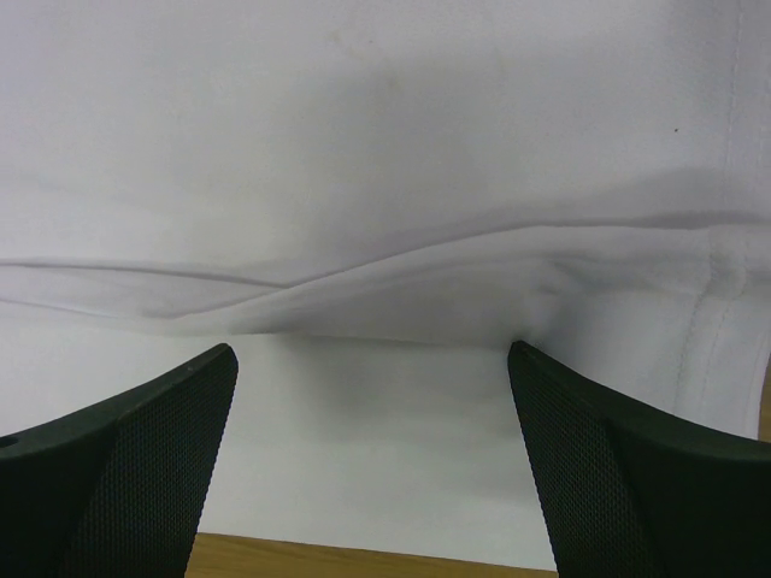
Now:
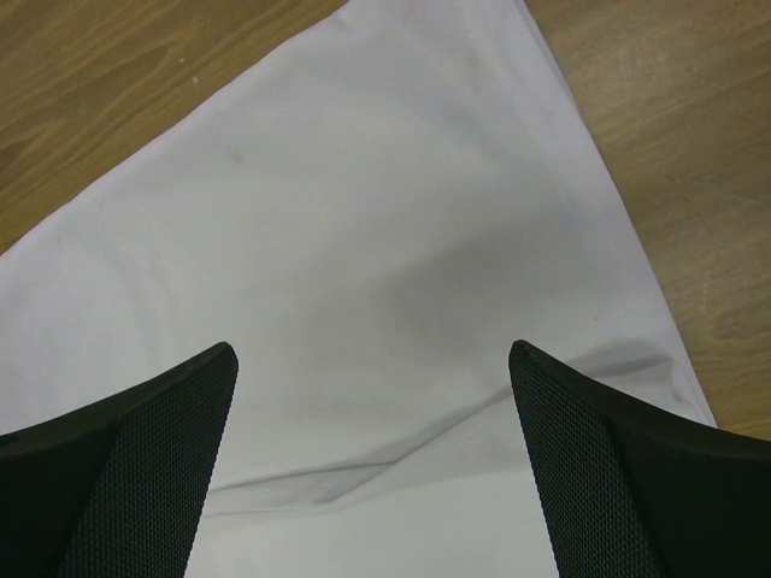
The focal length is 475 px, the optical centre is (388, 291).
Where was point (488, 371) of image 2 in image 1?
[500, 515]
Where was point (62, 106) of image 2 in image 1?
out of view
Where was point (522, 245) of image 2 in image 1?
hidden
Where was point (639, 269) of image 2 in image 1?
hidden
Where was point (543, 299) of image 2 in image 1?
hidden
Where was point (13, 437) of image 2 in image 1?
on the gripper
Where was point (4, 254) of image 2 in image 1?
out of view
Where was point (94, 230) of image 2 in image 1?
out of view
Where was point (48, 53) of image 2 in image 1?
out of view
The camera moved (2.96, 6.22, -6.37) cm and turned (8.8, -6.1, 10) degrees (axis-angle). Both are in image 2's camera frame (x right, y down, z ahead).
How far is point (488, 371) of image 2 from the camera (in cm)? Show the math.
Match in image 1: (500, 515)
Lens distortion: small
With the camera's turn undone = (500, 515) rotated by (-8.8, 6.1, -10) degrees = (617, 591)
Disparity in y = 591 − 371 = 220 px
Pixels from centre = 591 − 291 = 300 px
Depth = (focal length × move down − pixels from centre × move ahead) / disparity = (475 × 6.22 − 300 × (-6.37)) / 220 = (2954.5 − (-1911)) / 220 = 4865.5 / 220 = 22.1 cm
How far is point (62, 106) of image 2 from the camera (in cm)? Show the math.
Match in image 1: out of view, so can't triangulate
Depth by eye ≈ 24.3 cm
